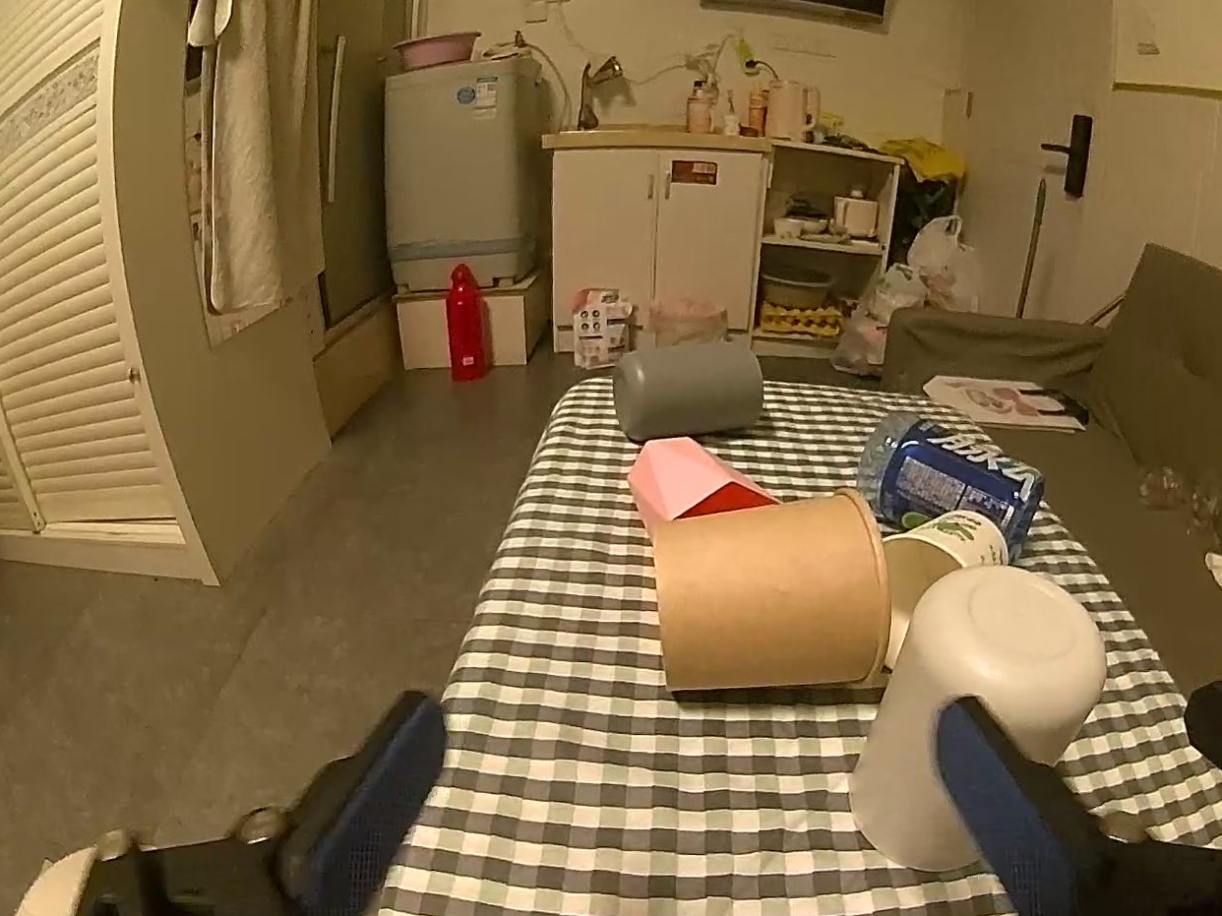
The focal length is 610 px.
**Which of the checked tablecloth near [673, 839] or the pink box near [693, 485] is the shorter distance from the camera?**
Closer: the checked tablecloth

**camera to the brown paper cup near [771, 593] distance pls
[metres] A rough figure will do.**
Roughly 0.22m.

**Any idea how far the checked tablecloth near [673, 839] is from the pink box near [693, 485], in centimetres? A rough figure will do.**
I get 17cm.

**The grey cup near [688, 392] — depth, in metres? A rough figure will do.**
Depth: 0.43m.

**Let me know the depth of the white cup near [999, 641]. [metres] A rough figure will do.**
0.15m or so.

